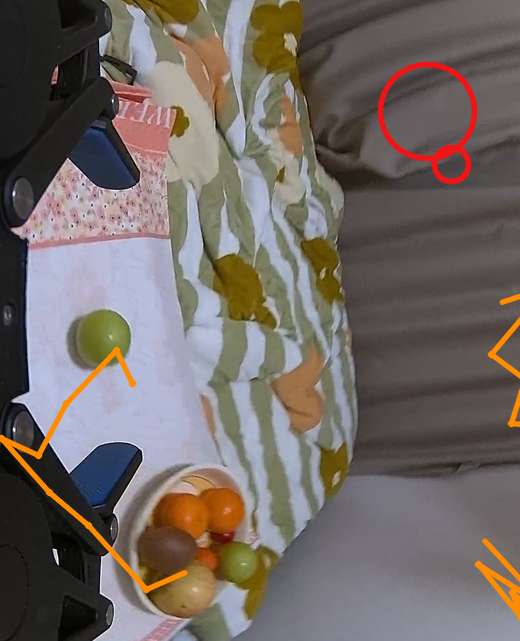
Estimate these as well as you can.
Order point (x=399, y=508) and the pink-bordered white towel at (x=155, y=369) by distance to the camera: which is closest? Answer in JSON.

{"result": "pink-bordered white towel at (x=155, y=369)"}

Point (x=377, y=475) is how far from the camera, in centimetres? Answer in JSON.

{"result_cm": 144.7}

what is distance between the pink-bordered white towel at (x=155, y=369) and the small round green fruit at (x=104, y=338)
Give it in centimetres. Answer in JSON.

{"result_cm": 10.8}

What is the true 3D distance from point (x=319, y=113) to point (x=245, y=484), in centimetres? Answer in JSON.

{"result_cm": 122.6}

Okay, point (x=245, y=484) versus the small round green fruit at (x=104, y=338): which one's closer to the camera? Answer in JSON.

{"result": "small round green fruit at (x=104, y=338)"}

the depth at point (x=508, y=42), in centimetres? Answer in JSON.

{"result_cm": 86.4}

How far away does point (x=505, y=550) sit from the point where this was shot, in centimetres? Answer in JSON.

{"result_cm": 83.4}

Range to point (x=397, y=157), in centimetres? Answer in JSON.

{"result_cm": 117.7}

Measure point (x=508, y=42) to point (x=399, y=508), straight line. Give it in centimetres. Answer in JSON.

{"result_cm": 162.3}

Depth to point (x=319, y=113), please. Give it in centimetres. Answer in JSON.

{"result_cm": 128.9}

